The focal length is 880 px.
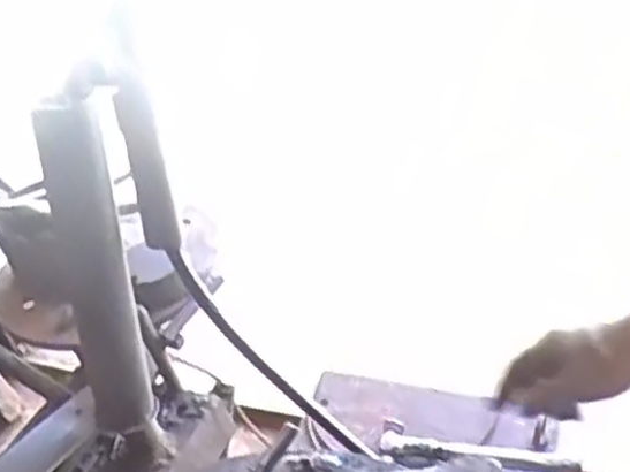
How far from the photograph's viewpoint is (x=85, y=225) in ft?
2.127

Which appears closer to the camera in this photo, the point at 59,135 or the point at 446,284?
the point at 59,135

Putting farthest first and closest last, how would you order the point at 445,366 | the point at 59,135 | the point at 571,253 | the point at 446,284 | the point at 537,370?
1. the point at 445,366
2. the point at 446,284
3. the point at 571,253
4. the point at 537,370
5. the point at 59,135

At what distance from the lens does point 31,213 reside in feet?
2.587

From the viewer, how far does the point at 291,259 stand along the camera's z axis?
1027mm

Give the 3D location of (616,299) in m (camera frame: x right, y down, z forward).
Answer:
(0.321, 0.068, 0.945)

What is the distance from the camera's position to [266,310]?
1.139 metres

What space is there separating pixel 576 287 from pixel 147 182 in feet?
1.630

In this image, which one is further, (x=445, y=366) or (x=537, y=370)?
(x=445, y=366)

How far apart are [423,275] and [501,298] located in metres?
0.092

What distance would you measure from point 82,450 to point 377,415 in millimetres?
406

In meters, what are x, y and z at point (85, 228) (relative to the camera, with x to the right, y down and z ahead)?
(-0.171, -0.006, 0.650)

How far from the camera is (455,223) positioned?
0.839 meters

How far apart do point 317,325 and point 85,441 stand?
1.375ft

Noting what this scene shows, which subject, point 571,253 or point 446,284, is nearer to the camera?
point 571,253

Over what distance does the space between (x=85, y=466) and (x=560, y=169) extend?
47.9 centimetres

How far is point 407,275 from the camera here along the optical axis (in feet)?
3.222

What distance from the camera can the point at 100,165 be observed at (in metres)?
0.628

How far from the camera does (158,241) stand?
0.683 metres

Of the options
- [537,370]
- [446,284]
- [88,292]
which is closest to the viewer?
[88,292]

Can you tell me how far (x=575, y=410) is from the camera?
0.751 meters

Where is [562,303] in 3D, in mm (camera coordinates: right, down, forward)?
(275, 75, 986)

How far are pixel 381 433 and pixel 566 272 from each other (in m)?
0.307
